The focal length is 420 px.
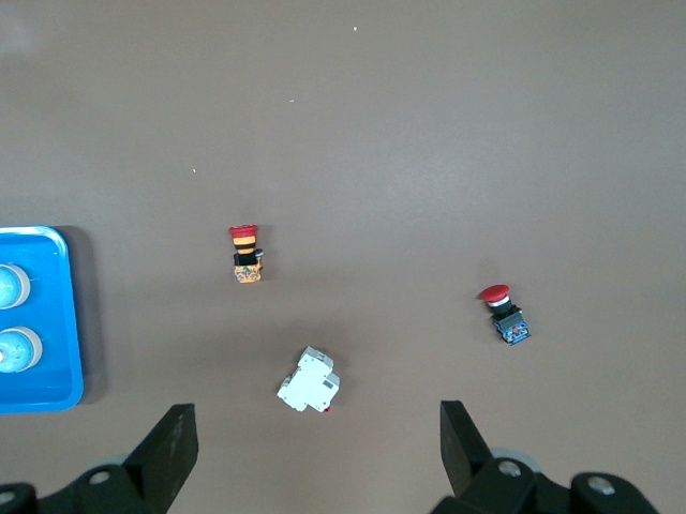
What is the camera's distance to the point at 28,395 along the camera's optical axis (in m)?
0.61

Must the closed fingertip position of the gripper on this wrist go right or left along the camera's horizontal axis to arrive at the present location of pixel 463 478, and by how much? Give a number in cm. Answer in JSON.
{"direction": "right", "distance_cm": 4.5}

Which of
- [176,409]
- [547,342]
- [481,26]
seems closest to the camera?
[176,409]

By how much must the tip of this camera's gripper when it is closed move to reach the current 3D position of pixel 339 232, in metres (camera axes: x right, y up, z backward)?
(0.003, 0.096, -0.420)

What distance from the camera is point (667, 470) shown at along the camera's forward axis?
0.61 metres

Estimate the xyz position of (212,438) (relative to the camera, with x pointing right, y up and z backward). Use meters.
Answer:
(-0.199, -0.270, -0.619)

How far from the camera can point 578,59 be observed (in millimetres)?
552

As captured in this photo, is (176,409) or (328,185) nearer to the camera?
(176,409)

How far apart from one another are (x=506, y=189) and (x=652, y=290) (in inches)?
10.01

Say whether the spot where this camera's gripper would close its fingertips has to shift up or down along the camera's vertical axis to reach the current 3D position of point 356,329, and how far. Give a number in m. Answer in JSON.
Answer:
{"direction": "down", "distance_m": 0.042}

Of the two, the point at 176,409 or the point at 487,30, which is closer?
the point at 176,409

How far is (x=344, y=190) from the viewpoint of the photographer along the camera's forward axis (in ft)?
1.90

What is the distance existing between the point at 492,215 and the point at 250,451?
1.624 ft

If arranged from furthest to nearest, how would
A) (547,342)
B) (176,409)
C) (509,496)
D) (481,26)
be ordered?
(547,342) → (481,26) → (176,409) → (509,496)

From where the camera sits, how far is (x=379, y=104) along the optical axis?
0.56m

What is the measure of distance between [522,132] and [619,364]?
361mm

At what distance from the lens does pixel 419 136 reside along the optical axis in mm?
568

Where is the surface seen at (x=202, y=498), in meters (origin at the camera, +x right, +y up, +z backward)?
(-0.219, -0.368, -0.630)

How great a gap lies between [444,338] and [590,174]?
0.30 m

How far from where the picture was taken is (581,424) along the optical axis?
60.2cm

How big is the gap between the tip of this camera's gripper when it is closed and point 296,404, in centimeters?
43.6

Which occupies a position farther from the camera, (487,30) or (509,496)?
(487,30)

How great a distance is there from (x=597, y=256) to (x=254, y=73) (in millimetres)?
540

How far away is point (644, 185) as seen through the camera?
22.28 inches

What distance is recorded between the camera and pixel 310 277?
59.1cm

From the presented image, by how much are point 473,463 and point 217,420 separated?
22.91 inches

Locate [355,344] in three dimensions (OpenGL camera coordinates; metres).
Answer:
(0.015, -0.123, -0.599)
